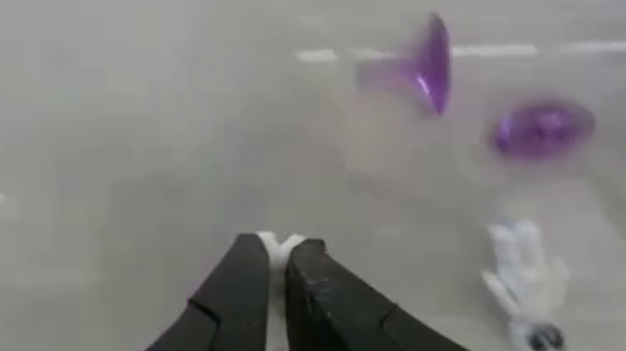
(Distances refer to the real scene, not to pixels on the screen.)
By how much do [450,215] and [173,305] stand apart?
78 millimetres

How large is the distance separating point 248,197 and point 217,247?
16 millimetres

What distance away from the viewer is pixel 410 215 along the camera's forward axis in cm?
14.8

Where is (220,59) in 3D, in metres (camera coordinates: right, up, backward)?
(-0.025, 0.031, -0.143)

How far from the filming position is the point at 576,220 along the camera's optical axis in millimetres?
151

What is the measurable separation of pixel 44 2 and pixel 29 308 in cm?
8.6

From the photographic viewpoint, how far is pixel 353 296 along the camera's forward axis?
0.080 metres

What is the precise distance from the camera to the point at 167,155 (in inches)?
5.65

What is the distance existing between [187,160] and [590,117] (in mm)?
105

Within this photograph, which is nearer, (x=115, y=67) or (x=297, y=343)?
(x=297, y=343)

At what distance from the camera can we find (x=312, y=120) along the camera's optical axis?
14.5cm

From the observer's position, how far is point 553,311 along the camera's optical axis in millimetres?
152

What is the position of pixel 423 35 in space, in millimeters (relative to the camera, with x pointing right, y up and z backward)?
(28, 36, -146)

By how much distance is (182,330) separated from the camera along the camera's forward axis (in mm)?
67

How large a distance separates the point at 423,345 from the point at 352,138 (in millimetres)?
84

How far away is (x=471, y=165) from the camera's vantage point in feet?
0.487

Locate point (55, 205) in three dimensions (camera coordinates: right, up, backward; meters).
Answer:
(-0.071, -0.008, -0.142)

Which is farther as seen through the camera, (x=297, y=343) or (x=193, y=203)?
(x=193, y=203)

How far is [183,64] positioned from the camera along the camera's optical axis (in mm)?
142

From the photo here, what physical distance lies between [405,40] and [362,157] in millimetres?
32
